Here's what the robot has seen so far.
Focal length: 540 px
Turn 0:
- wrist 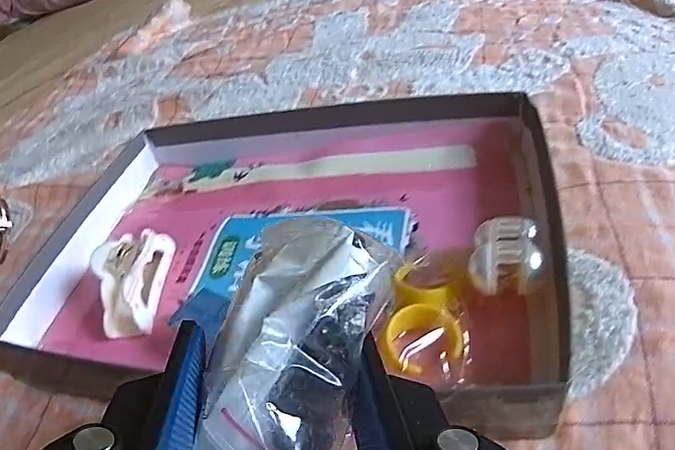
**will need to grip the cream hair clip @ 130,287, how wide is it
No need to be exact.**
Approx. 4 centimeters

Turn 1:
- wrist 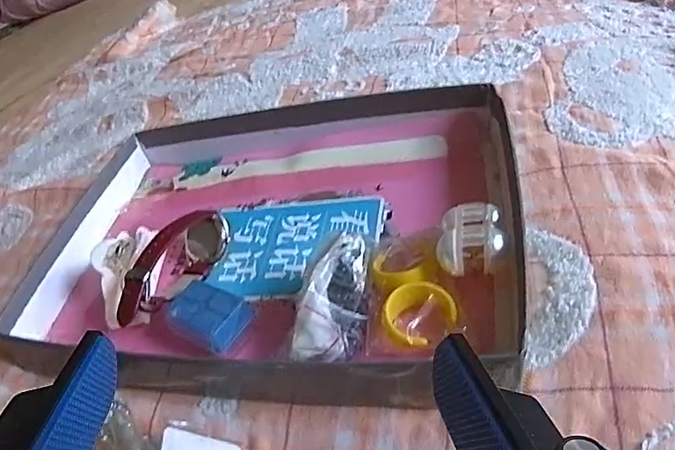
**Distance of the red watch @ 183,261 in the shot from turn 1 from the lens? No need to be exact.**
Approx. 36 centimeters

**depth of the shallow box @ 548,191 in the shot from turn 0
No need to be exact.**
Approx. 26 centimeters

